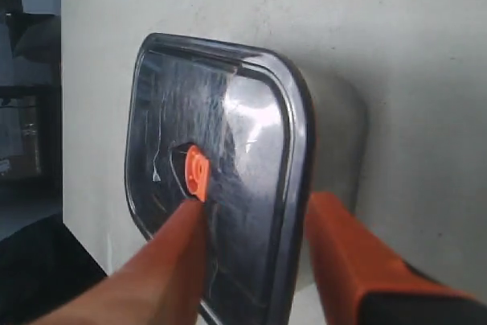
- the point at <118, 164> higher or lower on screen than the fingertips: higher
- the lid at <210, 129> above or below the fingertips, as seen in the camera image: above
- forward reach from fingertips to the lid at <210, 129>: 118 millimeters
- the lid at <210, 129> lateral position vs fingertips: left 28 millimeters
